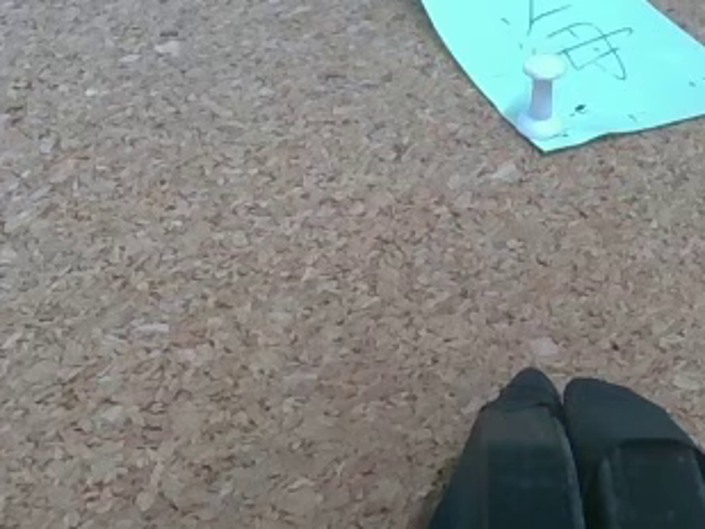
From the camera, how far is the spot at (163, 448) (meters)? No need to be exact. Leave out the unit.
0.10
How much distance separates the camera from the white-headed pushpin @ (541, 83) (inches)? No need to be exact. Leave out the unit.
6
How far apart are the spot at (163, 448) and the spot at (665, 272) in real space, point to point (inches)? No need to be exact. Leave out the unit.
3
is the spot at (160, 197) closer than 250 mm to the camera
Yep
